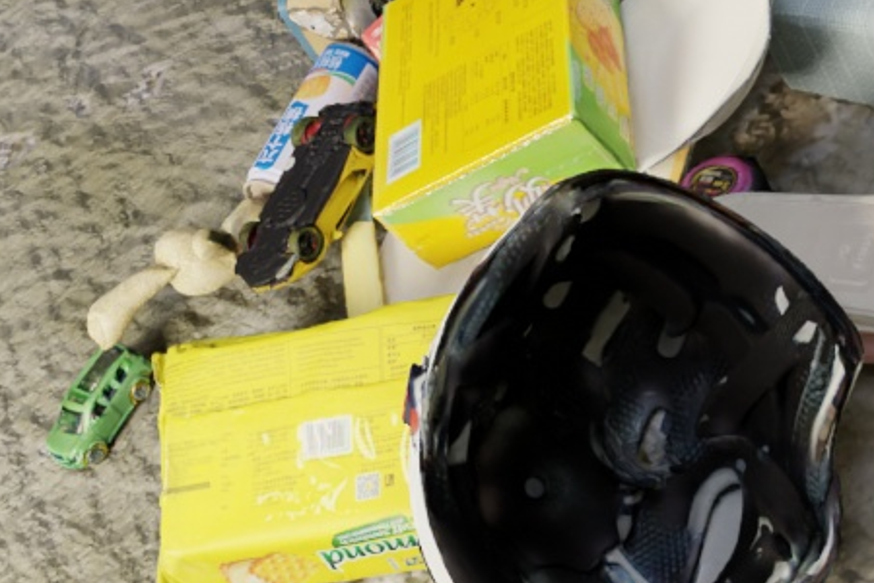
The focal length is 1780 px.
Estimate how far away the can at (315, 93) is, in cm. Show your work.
Edges: (243, 189), (377, 65)
True size ≈ 13.3 cm
Apparent size = sqrt((377 - 243)^2 + (189 - 65)^2) = 183 px
Depth = focal length * true size / apparent size = 1780 * 13.3 / 183 = 129.4 cm
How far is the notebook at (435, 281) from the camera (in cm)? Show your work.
Edges: (380, 264), (682, 176)
True size ≈ 20.3 cm
Apparent size = sqrt((682 - 380)^2 + (264 - 176)^2) = 315 px
Depth = focal length * true size / apparent size = 1780 * 20.3 / 315 = 114.7 cm
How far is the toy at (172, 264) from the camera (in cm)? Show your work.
Edges: (87, 309), (254, 222)
True size ≈ 13.0 cm
Apparent size = sqrt((254 - 87)^2 + (309 - 222)^2) = 188 px
Depth = focal length * true size / apparent size = 1780 * 13.0 / 188 = 123.1 cm
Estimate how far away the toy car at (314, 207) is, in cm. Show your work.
Edges: (361, 101), (267, 290)
True size ≈ 14.2 cm
Apparent size = sqrt((361 - 267)^2 + (290 - 101)^2) = 211 px
Depth = focal length * true size / apparent size = 1780 * 14.2 / 211 = 119.8 cm
